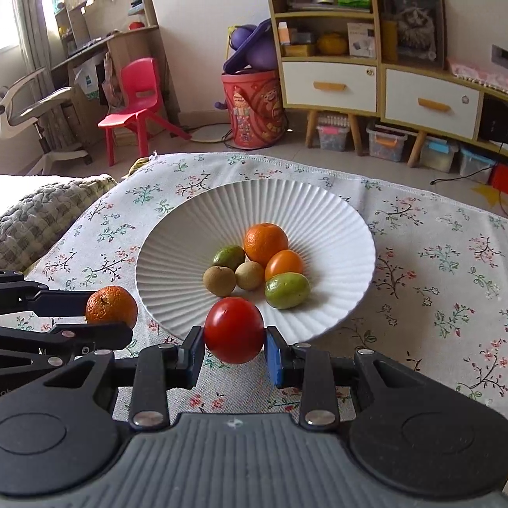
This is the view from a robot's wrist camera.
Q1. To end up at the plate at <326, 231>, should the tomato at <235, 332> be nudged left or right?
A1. right

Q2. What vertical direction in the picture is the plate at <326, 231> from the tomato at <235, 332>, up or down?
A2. up

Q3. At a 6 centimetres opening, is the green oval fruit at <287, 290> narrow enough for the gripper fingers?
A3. Yes

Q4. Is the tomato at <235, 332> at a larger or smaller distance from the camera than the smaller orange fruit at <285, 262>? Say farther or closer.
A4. closer

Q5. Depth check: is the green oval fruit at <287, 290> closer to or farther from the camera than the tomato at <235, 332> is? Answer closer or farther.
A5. farther

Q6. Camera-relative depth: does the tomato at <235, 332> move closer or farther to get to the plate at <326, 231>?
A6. farther

